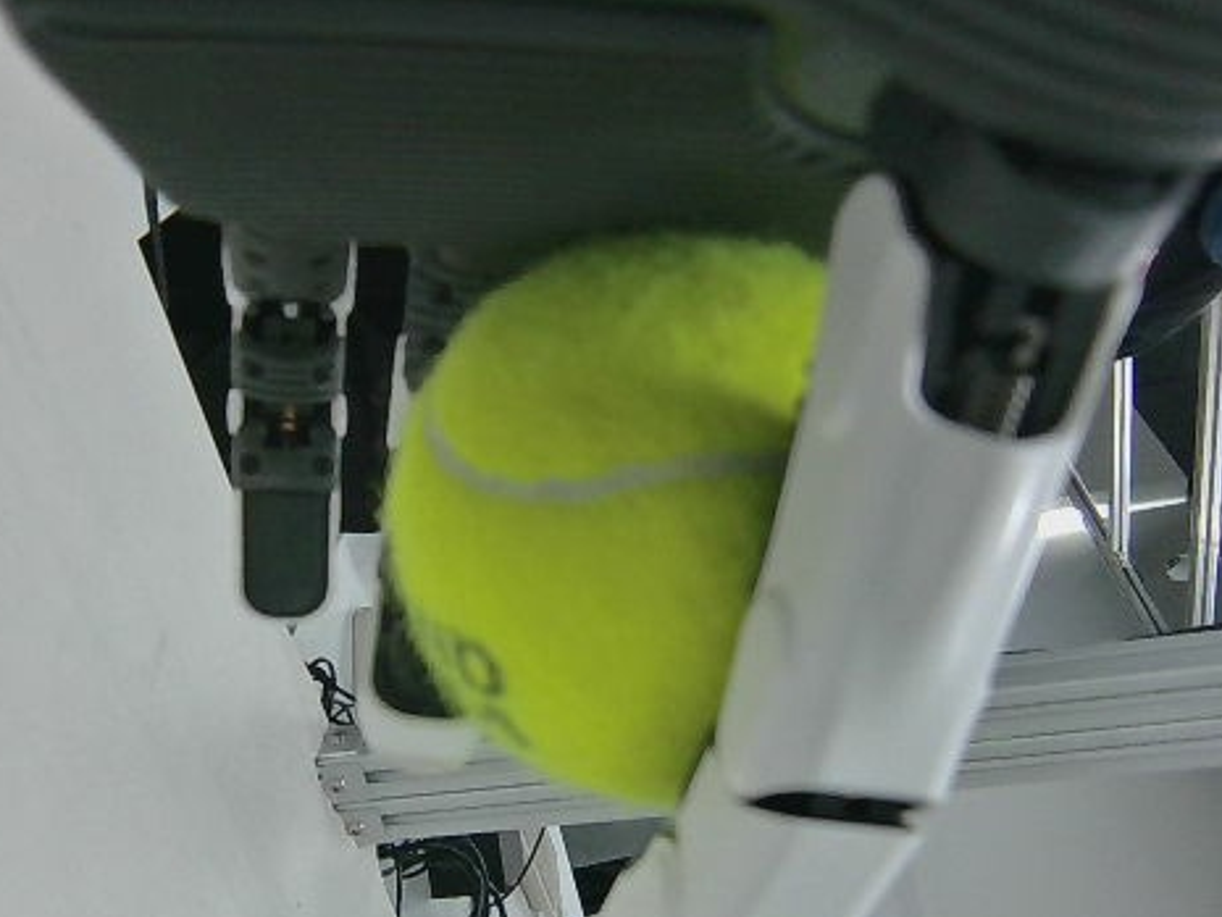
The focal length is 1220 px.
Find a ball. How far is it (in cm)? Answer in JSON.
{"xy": [587, 539], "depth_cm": 10.0}
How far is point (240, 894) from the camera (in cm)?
56.4
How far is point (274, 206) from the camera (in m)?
0.09
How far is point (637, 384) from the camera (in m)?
0.10
